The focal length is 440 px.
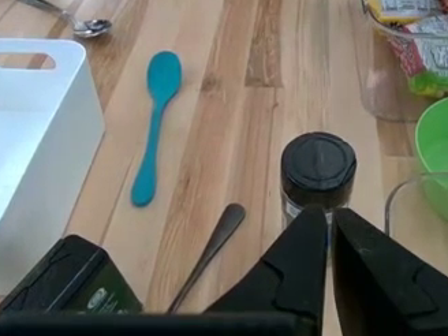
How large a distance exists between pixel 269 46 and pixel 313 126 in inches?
5.21

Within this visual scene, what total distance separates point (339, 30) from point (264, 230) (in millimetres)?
278

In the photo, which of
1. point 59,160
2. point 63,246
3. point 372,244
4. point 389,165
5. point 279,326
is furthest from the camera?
point 389,165

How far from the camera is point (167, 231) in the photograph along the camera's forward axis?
35.9 centimetres

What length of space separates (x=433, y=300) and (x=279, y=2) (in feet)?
1.772

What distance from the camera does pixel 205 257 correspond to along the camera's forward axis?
0.339 m

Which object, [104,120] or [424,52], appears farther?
[104,120]

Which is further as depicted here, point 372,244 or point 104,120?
point 104,120

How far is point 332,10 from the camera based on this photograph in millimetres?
526

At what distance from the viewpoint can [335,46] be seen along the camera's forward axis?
0.483 meters

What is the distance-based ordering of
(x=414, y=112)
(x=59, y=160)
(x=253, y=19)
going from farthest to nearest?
(x=253, y=19)
(x=414, y=112)
(x=59, y=160)

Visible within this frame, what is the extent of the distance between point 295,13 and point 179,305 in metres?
0.373

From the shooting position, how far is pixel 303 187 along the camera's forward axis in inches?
9.56

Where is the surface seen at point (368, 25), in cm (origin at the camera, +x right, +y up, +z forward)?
(17.1, 16.9, 49.8)

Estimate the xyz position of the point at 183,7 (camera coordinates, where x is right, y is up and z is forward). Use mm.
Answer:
(-49, 201, 556)

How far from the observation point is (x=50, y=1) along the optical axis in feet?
1.930

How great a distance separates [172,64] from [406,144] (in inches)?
9.74

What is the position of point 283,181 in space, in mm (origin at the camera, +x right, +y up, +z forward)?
(35, -7, 257)

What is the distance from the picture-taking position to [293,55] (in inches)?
18.85

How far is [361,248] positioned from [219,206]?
293 millimetres

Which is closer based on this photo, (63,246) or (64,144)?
(63,246)

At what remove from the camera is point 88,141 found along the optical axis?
0.397 metres

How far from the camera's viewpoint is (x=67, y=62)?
1.299 ft
